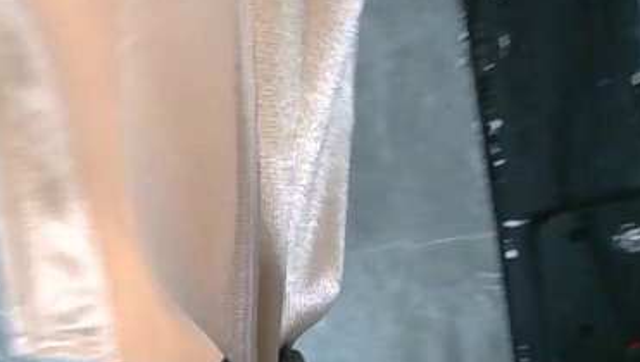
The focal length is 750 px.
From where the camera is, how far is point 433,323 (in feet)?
1.01

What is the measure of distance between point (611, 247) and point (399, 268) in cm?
8.4

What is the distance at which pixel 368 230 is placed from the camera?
11.86 inches

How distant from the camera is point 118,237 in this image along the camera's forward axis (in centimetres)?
28.9

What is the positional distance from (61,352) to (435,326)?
158 mm

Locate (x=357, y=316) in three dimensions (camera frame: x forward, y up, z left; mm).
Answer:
(307, -57, -16)

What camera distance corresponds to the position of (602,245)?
0.966 feet

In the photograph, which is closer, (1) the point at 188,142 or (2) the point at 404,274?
(1) the point at 188,142

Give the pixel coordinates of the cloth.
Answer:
(142,111)

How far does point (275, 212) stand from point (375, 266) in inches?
7.04

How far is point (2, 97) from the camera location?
287mm

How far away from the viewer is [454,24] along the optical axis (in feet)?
0.95

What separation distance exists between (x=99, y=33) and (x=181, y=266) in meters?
0.15

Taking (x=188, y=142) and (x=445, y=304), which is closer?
(x=188, y=142)

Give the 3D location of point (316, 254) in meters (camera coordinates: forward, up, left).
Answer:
(0.135, -0.013, 0.001)

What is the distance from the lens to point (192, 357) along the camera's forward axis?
0.979 ft

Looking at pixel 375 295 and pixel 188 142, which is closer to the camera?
pixel 188 142

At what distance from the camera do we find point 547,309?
11.81 inches
